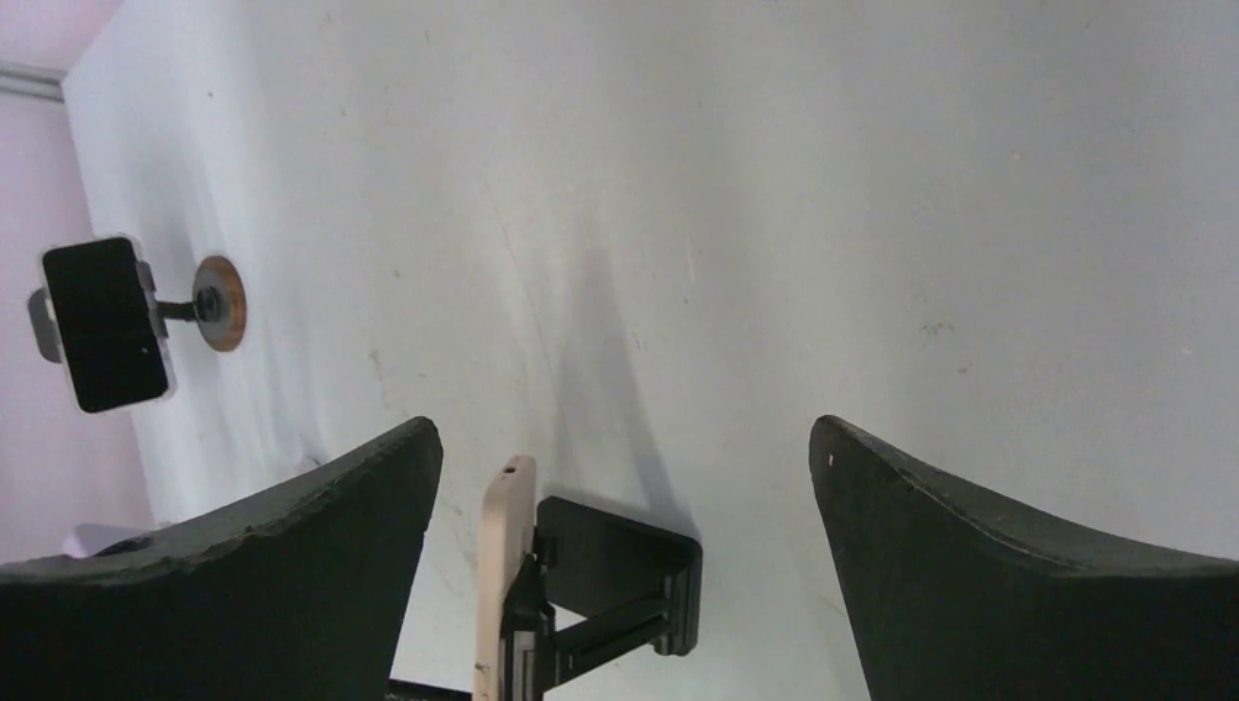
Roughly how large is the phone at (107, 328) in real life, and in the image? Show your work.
Actual size ≈ 14.2 cm
Endpoints: (88, 242), (124, 405)
Apparent size = √((124 − 88)² + (405 − 242)²) = 167 px
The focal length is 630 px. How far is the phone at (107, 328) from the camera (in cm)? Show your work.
Depth = focal length × actual size / apparent size = 630 × 14.2 / 167 = 53.6 cm
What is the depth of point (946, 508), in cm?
8.7
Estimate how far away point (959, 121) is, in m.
0.261
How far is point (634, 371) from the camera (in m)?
0.361
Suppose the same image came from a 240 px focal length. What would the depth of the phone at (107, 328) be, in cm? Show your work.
Depth = focal length × actual size / apparent size = 240 × 14.2 / 167 = 20.4 cm
